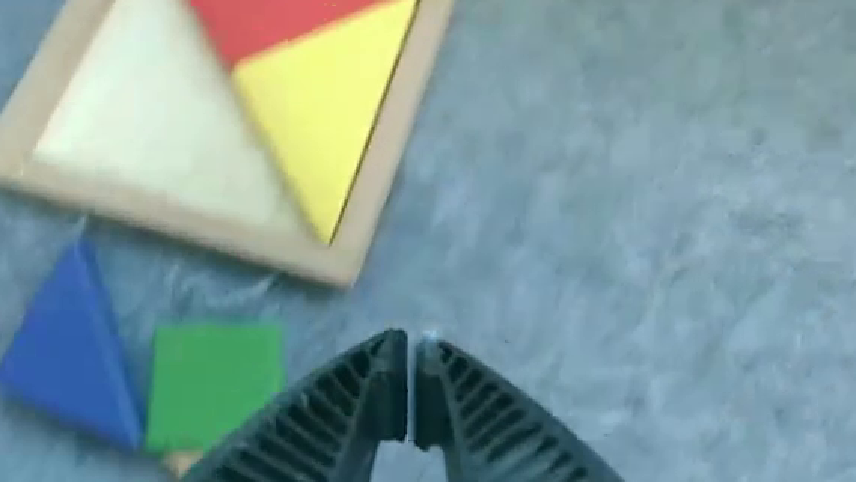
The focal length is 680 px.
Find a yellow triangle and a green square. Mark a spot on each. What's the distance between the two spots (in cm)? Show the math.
Yellow triangle: at (314, 91), depth ≈ 21.6 cm
Green square: at (216, 374), depth ≈ 18.8 cm
Offset in the image plane ≈ 8.7 cm
Depth offset = 21.6 − 18.8 = 2.8 cm
Straight-line distance = √(offset in the image plane² + depth offset²) = √(8.7² + 2.8²) = 9.1 cm
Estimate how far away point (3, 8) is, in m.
0.232
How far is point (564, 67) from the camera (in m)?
0.235
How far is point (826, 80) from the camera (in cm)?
23.7
